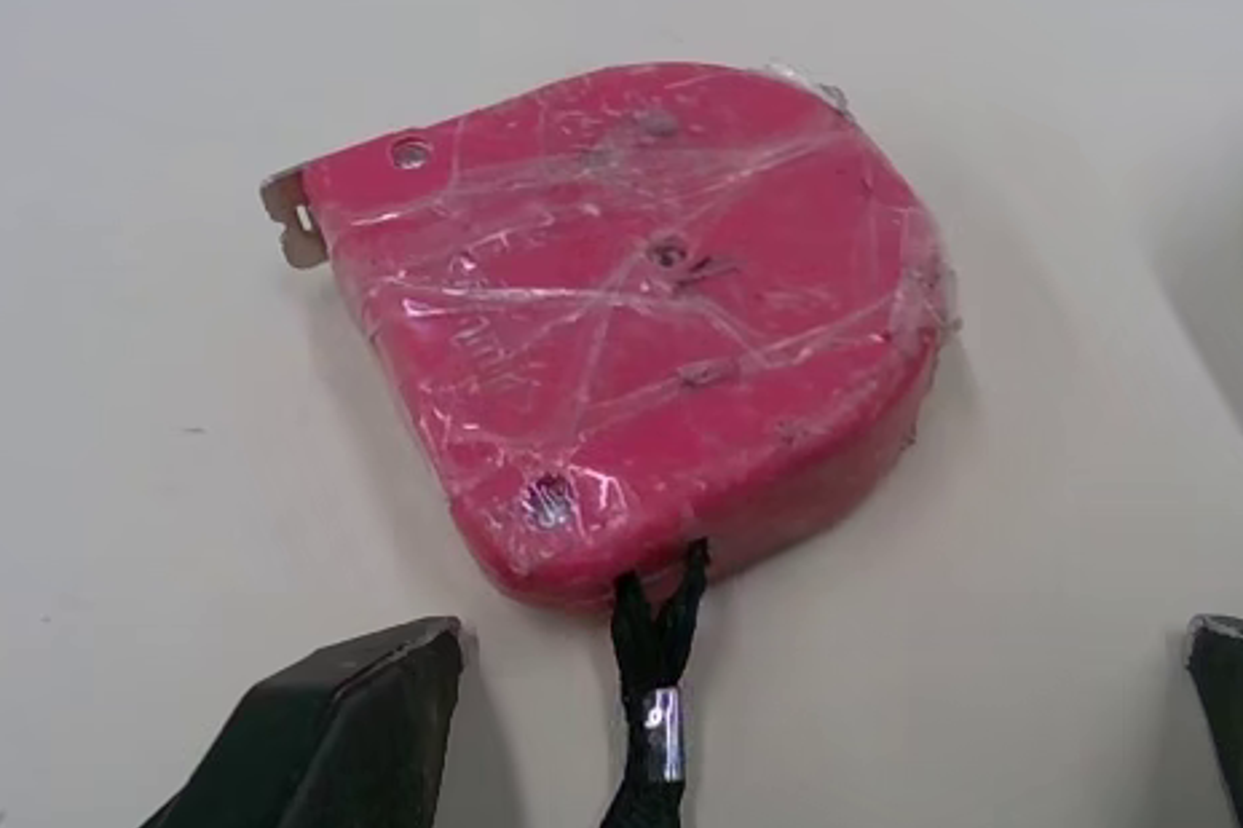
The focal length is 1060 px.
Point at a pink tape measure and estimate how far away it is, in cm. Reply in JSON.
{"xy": [644, 309], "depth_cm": 10.2}
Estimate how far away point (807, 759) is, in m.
0.096
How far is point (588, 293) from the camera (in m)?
0.103
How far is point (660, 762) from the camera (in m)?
0.095
